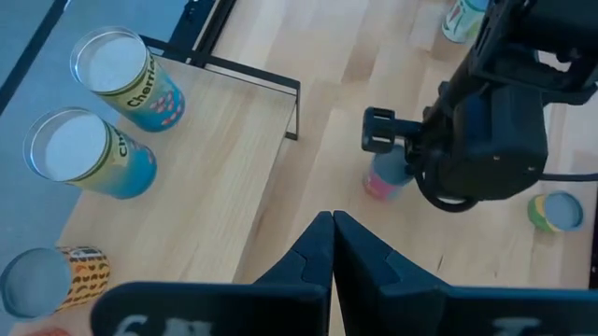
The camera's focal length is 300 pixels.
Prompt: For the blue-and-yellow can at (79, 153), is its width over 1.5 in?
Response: Yep.

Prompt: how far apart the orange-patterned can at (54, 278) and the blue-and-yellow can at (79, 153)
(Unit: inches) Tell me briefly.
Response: Roughly 4.6 in in a straight line.

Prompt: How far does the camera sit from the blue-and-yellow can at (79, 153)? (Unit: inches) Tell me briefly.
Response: Roughly 10.1 in from the viewpoint.

